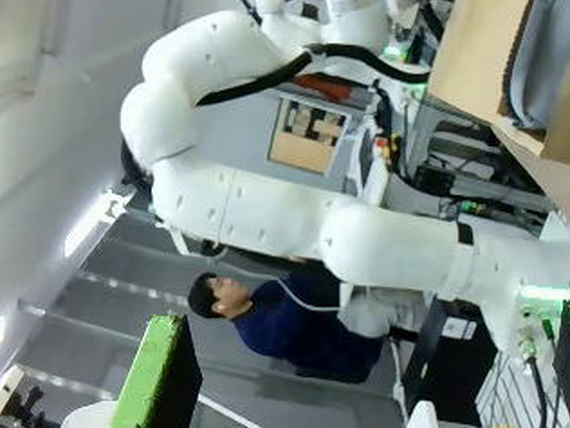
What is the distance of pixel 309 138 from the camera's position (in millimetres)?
3525

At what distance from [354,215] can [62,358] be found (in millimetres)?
3279

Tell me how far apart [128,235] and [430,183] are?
284.9 centimetres

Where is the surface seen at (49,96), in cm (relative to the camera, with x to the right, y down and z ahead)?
(-130.8, -62.5, 345.1)

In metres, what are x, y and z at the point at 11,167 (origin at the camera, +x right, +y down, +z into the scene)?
(-1.412, -0.219, 3.203)

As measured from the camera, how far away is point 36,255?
12.603 ft

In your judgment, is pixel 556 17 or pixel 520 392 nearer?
pixel 556 17

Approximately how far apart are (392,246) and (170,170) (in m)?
0.323

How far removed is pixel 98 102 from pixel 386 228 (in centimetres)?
366.7

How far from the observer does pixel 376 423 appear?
363.1 centimetres

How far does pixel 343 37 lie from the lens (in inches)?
42.25

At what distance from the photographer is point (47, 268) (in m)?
4.060

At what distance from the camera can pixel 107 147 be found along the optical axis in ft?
15.283

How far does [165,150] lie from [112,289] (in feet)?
11.694

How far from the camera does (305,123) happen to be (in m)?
3.488

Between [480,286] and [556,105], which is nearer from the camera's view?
[556,105]

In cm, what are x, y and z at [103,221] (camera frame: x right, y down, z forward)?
(-131.4, 6.5, 466.7)

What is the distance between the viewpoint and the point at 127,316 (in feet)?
13.446

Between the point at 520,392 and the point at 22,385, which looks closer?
the point at 22,385

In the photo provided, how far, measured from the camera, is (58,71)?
137.56 inches

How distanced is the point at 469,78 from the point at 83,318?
360.5 cm
